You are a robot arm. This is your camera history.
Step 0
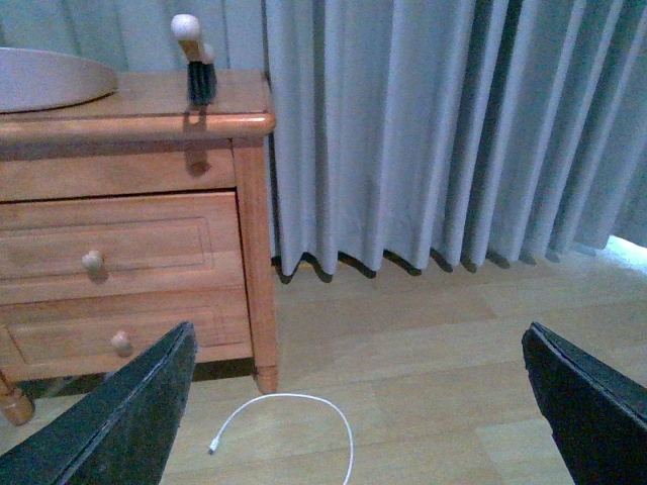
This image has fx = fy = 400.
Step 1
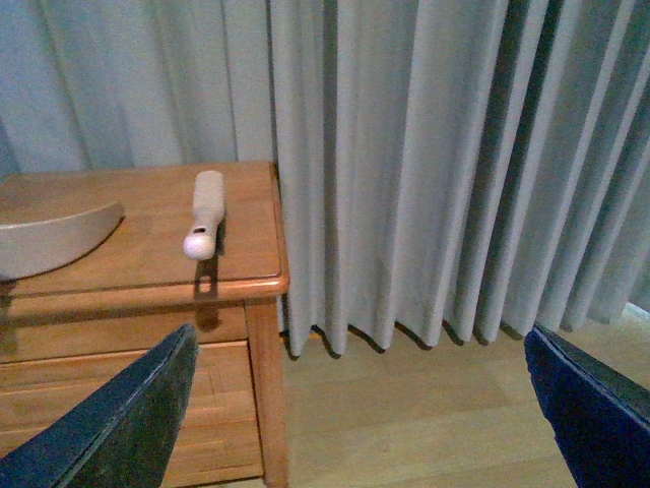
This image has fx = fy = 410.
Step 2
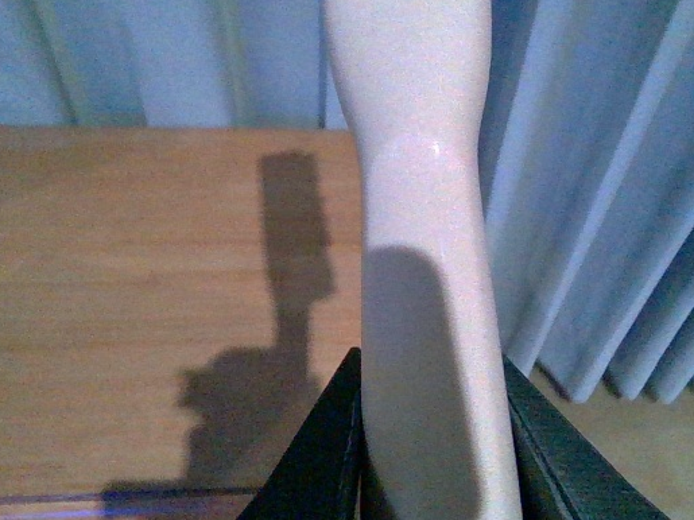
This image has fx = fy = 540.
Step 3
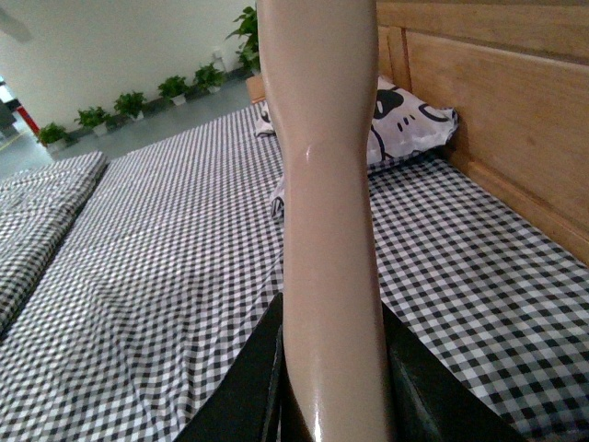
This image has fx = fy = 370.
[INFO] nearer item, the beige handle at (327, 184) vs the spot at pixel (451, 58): The beige handle at (327, 184).
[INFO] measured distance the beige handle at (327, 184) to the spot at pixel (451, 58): 667 millimeters.
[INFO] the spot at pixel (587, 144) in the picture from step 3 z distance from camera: 428 millimeters.
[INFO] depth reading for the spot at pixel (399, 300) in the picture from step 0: 1030 millimeters.
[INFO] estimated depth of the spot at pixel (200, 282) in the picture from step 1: 458 millimeters.
